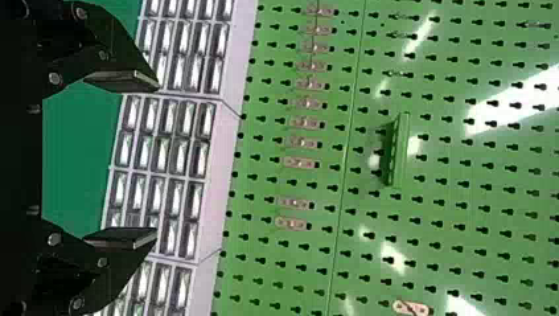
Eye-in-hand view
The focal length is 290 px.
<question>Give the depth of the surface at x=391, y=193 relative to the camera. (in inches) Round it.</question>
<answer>The camera is 26 inches from the surface at x=391, y=193.</answer>
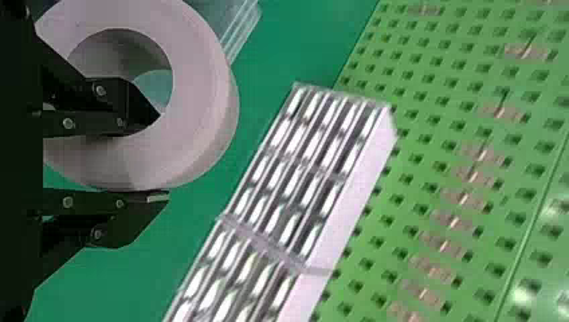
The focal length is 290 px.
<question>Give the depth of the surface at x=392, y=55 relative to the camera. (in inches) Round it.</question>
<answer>The camera is 29 inches from the surface at x=392, y=55.</answer>
